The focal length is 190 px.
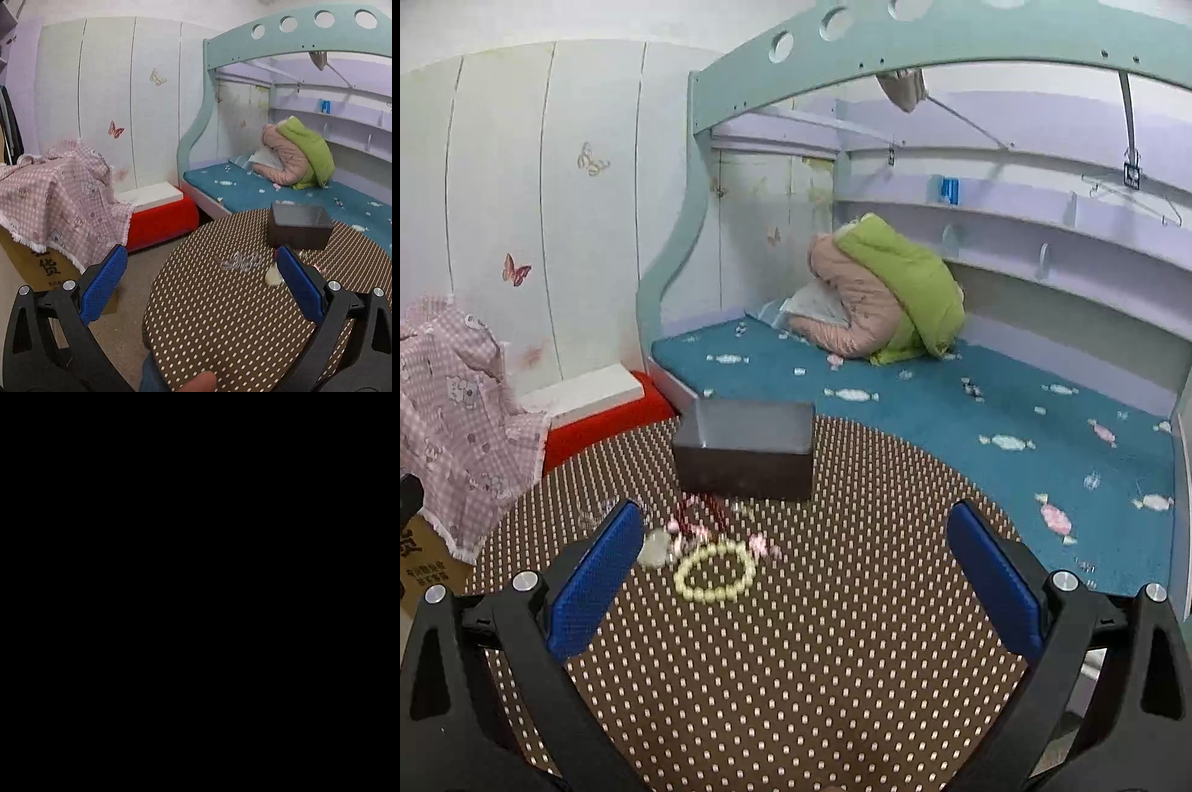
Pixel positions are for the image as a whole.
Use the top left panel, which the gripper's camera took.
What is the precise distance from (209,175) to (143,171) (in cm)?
53.9

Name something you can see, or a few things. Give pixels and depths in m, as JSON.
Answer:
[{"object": "red stool", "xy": [160, 217], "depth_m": 1.264}]

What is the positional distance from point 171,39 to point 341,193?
1.894m

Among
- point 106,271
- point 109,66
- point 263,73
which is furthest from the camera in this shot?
point 263,73

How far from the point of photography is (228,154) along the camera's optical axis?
1.810 m

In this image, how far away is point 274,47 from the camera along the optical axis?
28.56 inches

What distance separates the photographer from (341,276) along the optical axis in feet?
0.852

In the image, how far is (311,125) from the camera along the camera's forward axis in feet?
4.855

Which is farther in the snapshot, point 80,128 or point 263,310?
point 80,128

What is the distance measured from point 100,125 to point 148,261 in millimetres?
1036

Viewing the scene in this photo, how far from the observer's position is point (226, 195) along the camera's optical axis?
1233 millimetres

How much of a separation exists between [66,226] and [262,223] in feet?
2.188

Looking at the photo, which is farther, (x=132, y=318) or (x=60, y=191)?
(x=132, y=318)

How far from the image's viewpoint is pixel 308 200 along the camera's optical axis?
1129mm

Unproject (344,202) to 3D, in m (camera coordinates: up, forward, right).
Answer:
(-0.054, 1.060, 1.108)

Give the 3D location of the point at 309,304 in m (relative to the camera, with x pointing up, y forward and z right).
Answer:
(-0.050, 0.062, 0.051)

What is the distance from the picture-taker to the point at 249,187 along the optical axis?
52.55 inches

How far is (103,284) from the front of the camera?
78 mm
